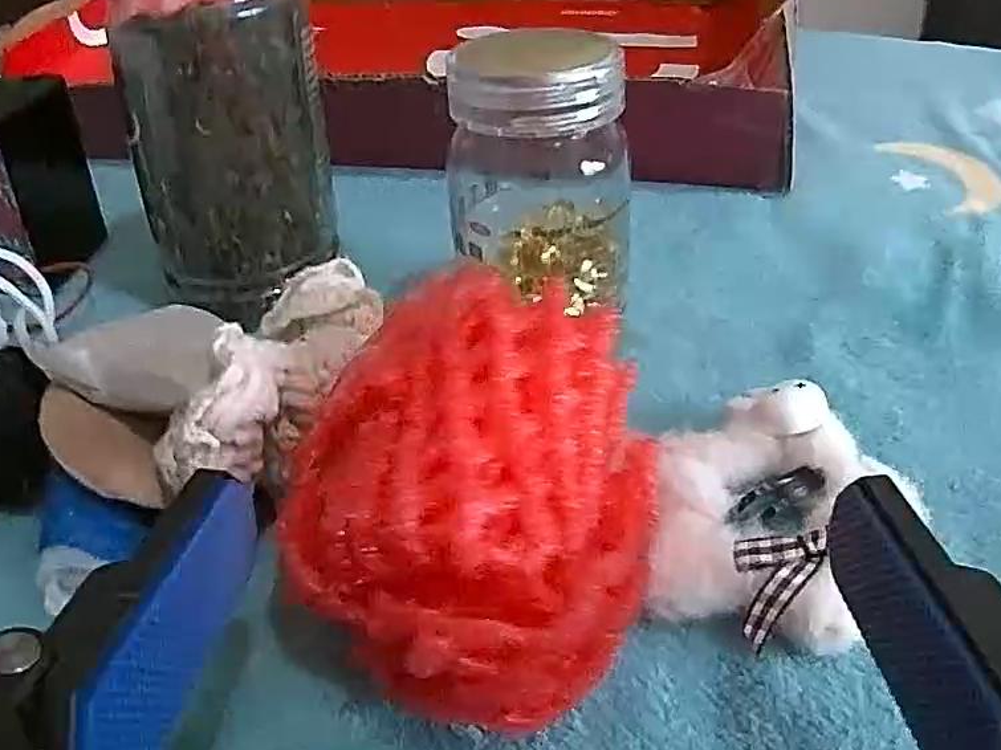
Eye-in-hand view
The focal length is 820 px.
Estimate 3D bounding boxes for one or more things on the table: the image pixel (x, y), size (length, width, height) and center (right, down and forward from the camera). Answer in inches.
- red mesh sponge: [472, 497]; [2.7, 2.0, 2.1]; [0.0, 1.0, 5.3] in

